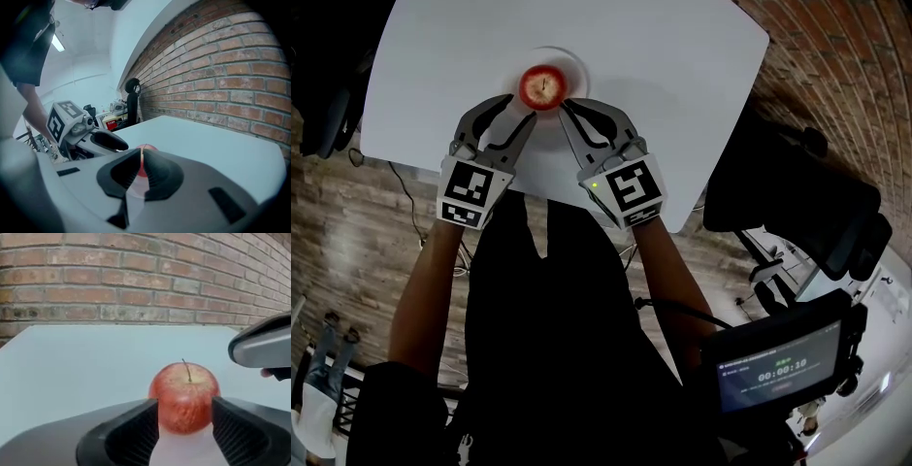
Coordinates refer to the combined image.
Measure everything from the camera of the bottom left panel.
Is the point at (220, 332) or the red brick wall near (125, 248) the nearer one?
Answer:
red brick wall near (125, 248)
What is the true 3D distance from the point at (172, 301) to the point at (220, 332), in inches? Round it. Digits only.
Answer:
9
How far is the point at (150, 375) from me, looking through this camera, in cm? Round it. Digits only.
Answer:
27
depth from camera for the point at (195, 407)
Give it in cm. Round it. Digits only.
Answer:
11
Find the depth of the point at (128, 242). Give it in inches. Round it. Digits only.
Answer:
15
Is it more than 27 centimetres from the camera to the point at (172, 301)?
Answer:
yes
